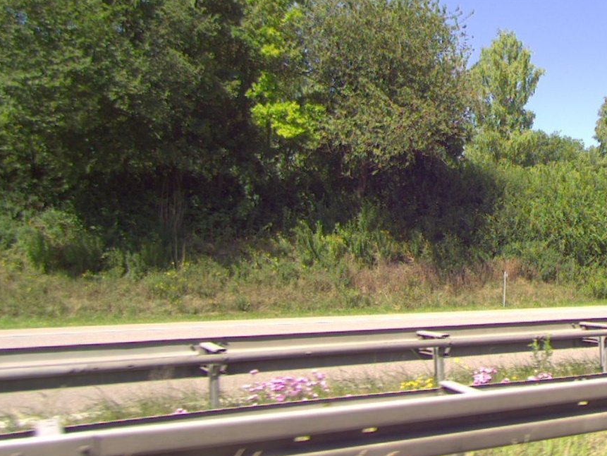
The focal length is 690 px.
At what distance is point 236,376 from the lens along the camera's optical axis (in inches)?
208

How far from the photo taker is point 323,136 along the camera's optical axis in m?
34.5

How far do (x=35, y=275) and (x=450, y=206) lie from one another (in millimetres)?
17634

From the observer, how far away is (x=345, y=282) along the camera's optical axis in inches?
1083

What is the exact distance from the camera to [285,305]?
2588cm

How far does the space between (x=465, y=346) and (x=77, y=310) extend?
62.5 ft

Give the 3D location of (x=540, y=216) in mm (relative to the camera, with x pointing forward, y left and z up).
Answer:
(32602, -11556, 568)

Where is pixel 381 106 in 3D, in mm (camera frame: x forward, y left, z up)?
(28882, -3242, 4850)

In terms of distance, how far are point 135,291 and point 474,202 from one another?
17.4 m

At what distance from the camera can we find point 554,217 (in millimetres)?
32822

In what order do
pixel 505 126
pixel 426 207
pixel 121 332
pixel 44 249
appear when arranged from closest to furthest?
pixel 121 332 < pixel 44 249 < pixel 426 207 < pixel 505 126

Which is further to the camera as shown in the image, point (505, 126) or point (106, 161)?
point (505, 126)

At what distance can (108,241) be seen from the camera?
86.1 ft

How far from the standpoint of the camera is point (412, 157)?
34.2 meters

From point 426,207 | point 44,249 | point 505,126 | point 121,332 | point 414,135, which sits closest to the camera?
point 121,332

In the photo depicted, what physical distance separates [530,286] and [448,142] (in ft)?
25.3

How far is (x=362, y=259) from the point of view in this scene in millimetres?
29010

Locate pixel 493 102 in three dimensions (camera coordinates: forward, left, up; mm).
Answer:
(57041, -15943, 10312)

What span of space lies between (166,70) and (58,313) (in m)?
8.75

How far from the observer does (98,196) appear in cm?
2834

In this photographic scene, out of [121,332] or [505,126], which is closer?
[121,332]

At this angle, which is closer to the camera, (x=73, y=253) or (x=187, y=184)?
(x=73, y=253)

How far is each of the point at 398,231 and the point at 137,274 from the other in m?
11.5
